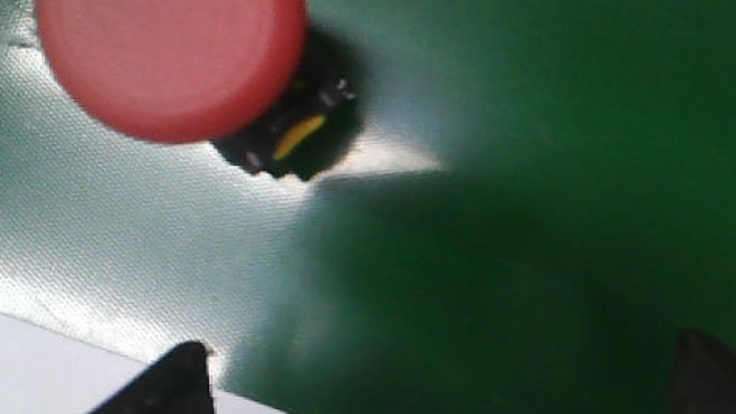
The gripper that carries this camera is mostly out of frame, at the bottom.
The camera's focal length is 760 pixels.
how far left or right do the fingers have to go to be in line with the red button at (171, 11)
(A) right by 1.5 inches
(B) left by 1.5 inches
B
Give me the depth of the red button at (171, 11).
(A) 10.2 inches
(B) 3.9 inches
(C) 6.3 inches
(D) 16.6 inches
B
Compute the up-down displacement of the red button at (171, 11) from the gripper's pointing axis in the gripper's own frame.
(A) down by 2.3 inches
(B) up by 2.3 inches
B
